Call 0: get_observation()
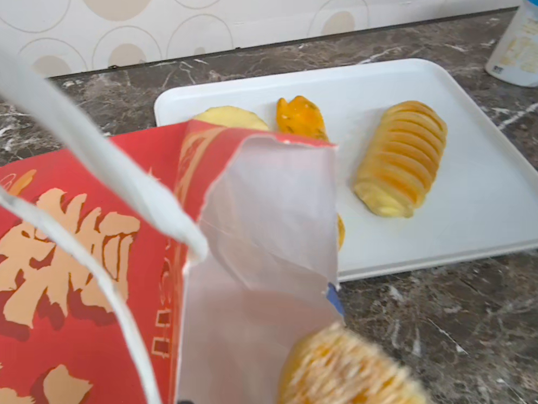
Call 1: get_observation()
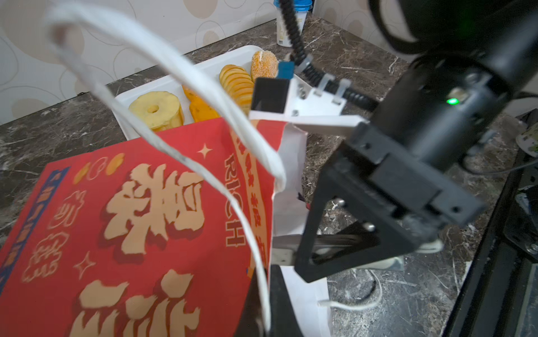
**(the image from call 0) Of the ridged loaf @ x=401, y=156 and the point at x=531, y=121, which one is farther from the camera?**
The point at x=531, y=121

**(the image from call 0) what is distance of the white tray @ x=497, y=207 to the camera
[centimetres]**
44.4 cm

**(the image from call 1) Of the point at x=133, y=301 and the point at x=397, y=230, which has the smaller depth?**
The point at x=397, y=230

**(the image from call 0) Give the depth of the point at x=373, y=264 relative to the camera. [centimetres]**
37.5 cm

